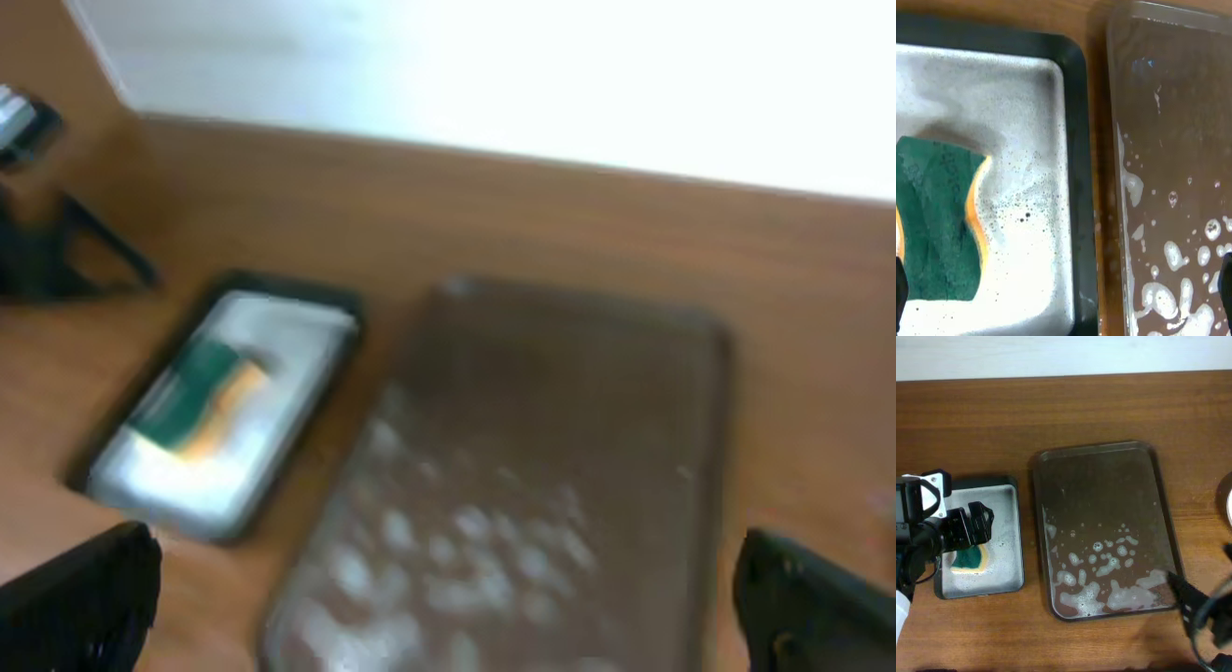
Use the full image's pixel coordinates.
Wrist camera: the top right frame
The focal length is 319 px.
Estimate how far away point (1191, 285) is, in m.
0.34
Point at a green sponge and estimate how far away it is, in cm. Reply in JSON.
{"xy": [937, 218], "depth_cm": 22.8}
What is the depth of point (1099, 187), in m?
0.32
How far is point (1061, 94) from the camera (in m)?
0.31
